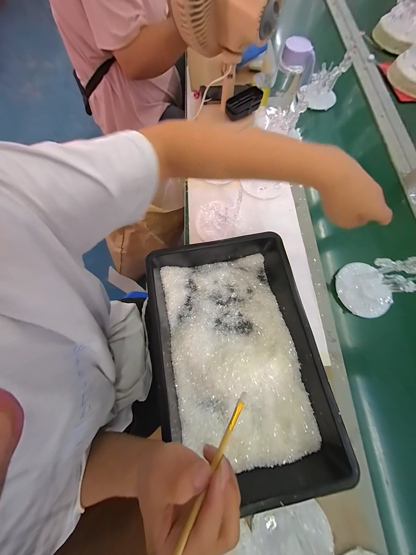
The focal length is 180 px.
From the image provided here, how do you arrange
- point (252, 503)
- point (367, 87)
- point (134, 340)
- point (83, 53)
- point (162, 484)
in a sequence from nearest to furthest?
point (162, 484) → point (252, 503) → point (134, 340) → point (83, 53) → point (367, 87)

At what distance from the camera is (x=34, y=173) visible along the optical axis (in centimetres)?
16.1

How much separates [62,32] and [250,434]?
1.203 metres

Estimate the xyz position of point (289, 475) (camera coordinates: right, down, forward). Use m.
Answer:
(0.124, 0.301, 0.271)

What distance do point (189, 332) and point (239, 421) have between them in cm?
18.5

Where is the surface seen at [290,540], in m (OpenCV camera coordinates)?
(0.126, 0.399, 0.270)

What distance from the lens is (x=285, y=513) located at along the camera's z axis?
0.292m

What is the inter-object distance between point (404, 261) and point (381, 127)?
0.589 m

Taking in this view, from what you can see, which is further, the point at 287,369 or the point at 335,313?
the point at 335,313

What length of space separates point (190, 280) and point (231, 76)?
0.569 m

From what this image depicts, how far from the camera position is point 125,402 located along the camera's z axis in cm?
40.6

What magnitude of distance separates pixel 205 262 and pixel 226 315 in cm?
13.5

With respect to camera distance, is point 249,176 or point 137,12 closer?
point 249,176

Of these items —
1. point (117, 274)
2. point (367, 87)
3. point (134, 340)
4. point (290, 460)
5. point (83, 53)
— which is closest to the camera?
point (290, 460)

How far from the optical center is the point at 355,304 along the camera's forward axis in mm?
416

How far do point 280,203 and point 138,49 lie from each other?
1.968 ft

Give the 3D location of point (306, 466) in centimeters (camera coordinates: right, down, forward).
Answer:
(15.4, 29.6, 27.9)

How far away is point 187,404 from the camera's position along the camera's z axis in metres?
0.340

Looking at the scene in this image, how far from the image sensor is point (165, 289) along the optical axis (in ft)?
1.281

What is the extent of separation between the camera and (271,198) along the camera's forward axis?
492 mm

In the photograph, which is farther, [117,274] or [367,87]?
[117,274]

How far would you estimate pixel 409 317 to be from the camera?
101.5 centimetres

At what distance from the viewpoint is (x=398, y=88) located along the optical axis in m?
0.676
